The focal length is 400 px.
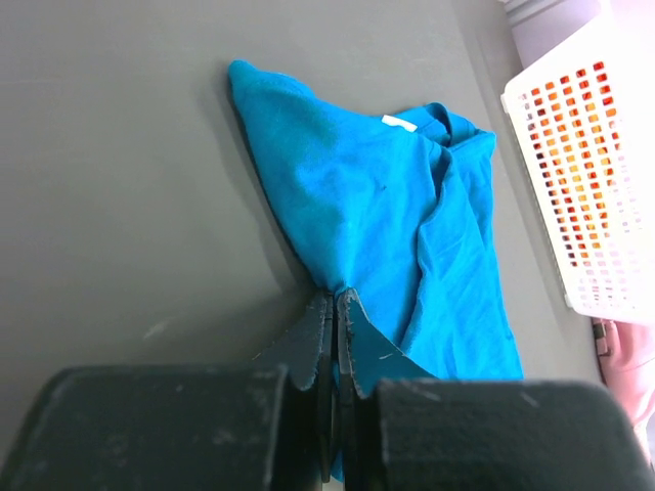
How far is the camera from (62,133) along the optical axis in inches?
3.74

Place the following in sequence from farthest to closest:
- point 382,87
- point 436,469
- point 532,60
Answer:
1. point 532,60
2. point 382,87
3. point 436,469

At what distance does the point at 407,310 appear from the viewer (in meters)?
0.19

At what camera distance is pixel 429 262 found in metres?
0.20

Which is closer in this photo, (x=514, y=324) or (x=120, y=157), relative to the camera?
(x=120, y=157)

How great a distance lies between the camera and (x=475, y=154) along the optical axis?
0.848 feet

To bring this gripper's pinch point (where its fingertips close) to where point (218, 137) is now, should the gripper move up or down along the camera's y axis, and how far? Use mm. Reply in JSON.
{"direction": "up", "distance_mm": 55}

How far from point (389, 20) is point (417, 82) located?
4.2 cm

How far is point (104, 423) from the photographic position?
0.03 metres

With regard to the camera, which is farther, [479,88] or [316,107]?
[479,88]

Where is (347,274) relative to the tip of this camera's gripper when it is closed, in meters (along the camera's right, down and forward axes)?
(0.005, -0.008, 0.004)

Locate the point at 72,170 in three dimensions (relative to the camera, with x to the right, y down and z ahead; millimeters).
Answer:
(-63, -18, 95)

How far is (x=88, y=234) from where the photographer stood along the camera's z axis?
0.10 meters

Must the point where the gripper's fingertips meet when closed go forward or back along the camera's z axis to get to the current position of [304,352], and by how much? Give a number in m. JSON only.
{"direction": "back", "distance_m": 0.063}

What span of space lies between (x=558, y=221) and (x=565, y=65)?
160 mm

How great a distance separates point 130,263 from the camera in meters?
0.10

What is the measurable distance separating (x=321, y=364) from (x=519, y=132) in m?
0.43

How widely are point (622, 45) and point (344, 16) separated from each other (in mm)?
277

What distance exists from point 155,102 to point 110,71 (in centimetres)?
1.3

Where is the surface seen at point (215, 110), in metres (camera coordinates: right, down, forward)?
(-0.039, -0.045, 0.131)

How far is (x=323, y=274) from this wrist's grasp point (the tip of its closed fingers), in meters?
0.01

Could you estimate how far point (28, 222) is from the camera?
87 millimetres

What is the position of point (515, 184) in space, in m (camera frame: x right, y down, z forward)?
(0.183, -0.062, 0.400)

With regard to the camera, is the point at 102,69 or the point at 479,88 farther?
the point at 479,88

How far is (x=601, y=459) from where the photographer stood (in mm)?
29

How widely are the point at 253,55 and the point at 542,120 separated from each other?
35.5cm

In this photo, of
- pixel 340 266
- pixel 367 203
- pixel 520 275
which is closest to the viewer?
pixel 340 266
